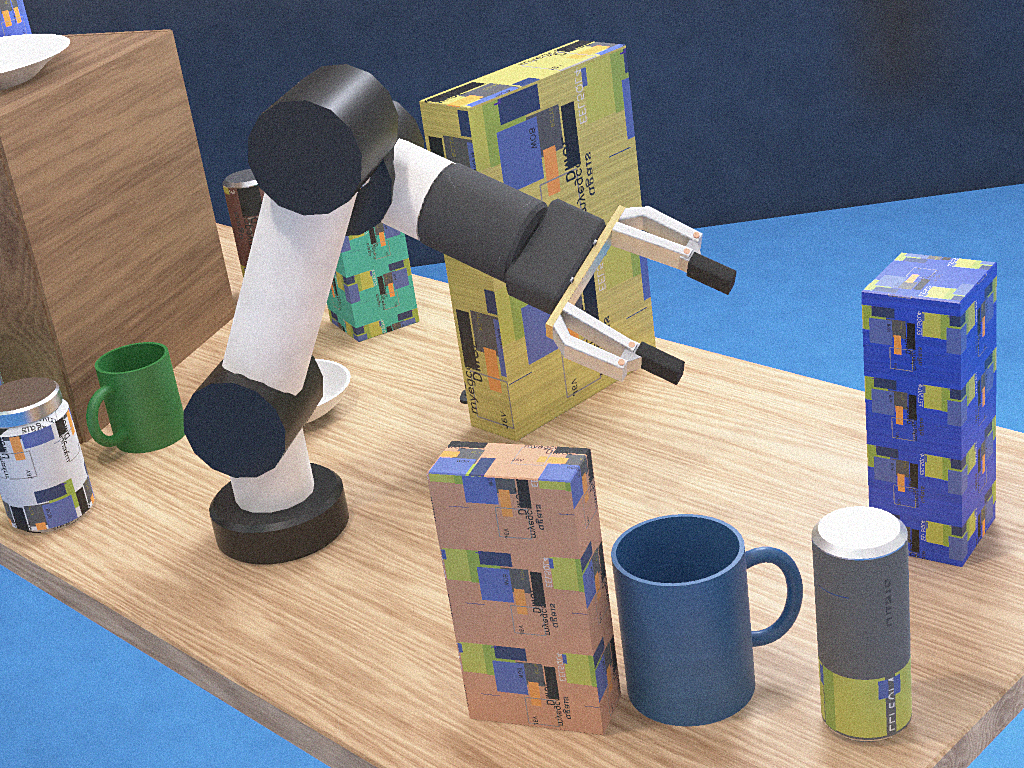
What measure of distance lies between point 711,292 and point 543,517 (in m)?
2.582

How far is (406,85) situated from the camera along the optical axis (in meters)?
3.609

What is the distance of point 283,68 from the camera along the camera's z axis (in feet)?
11.751

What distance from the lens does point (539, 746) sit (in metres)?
0.947

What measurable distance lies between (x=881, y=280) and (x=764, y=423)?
11.10 inches

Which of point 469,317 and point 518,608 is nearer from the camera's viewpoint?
point 518,608

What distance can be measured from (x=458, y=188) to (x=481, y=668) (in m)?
0.339

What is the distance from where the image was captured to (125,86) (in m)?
1.453

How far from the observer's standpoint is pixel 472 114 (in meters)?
1.189

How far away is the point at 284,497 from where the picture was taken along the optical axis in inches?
46.46

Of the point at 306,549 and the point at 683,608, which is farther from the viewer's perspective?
the point at 306,549

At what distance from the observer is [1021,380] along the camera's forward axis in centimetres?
286.3

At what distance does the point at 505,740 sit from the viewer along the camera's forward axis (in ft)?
3.137

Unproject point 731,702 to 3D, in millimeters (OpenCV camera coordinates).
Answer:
(134, 194, 945)

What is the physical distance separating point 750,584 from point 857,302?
229.0 cm

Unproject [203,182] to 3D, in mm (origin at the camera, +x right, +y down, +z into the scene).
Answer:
(-315, -206, 1583)

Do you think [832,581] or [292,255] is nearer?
[832,581]
